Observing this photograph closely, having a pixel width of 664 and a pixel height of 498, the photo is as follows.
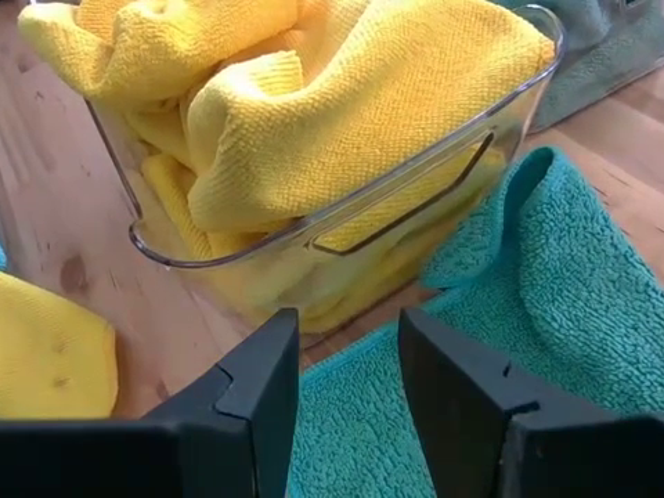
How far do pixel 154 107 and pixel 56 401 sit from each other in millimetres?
156

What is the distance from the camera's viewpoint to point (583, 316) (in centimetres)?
18.8

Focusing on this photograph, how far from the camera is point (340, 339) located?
22.8 cm

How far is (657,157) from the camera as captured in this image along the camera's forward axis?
26.4 cm

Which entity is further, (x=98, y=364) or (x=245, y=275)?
(x=98, y=364)

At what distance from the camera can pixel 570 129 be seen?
28.4 cm

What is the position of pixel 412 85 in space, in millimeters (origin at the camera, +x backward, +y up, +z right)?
(-154, 55, 27)

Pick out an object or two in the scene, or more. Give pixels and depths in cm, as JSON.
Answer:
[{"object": "loose teal towel", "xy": [581, 291], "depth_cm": 19.0}, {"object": "yellow-filled basket", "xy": [318, 228], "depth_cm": 15.2}]

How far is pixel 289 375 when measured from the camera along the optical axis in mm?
84

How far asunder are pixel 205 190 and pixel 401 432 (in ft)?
0.435

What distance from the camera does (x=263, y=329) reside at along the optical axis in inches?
3.55

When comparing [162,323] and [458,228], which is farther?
[162,323]

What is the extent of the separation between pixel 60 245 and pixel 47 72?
0.218m

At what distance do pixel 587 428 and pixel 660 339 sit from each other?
166 millimetres

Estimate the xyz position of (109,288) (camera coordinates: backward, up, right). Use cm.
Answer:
(-26.5, -2.4, -13.3)

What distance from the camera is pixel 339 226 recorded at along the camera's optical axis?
15.7 cm

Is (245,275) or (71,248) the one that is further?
(71,248)

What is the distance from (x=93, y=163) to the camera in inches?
12.97
